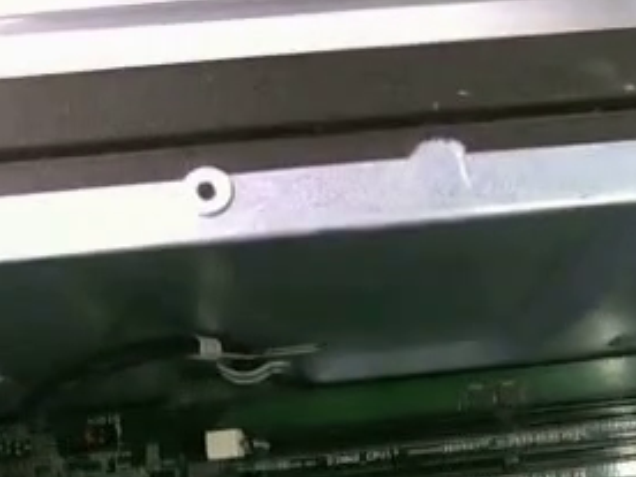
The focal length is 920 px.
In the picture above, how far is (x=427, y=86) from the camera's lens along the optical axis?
0.300 ft

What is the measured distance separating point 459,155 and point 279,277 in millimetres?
65

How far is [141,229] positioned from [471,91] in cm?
3.5

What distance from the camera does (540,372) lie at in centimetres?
23.4

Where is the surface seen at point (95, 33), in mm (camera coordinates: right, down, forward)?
(-68, -63, 283)

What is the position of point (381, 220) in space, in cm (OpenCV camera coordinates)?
(0.6, -0.2, 8.9)

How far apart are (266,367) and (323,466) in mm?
33

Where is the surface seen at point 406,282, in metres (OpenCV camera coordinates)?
(0.016, 0.008, 0.162)

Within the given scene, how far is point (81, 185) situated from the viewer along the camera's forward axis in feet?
0.291

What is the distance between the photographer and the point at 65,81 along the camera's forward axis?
0.090 meters

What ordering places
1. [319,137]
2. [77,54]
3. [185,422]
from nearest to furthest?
[319,137] < [185,422] < [77,54]

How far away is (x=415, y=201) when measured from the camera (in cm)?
8.9

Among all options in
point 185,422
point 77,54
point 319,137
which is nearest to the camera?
point 319,137

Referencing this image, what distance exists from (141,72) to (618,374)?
180mm

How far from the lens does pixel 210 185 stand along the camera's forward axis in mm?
90

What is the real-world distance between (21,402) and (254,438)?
0.194 ft

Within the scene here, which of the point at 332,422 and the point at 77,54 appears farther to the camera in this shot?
the point at 77,54

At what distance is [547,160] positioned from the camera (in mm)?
91

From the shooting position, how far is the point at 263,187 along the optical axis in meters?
0.089

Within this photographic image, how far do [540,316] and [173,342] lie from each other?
0.078m

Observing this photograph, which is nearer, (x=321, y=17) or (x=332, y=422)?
(x=332, y=422)

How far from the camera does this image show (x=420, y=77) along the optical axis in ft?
0.301

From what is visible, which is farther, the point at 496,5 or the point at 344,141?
the point at 496,5
